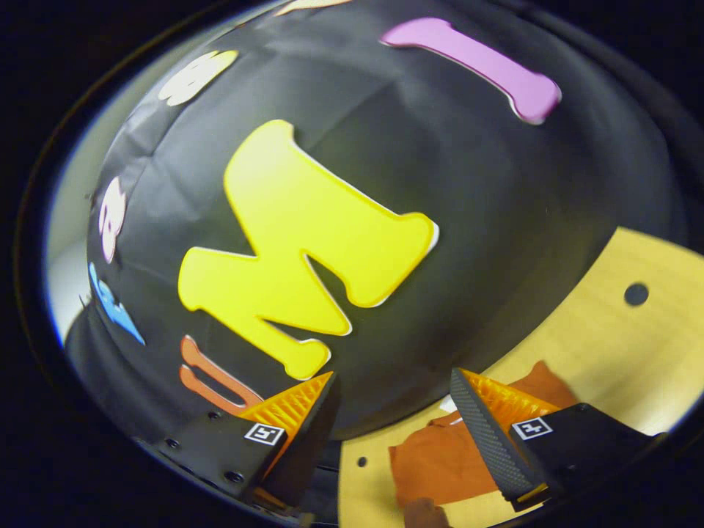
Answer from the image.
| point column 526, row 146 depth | 224 millimetres. |
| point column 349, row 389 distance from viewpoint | 407 millimetres. |
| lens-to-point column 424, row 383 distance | 416 millimetres. |
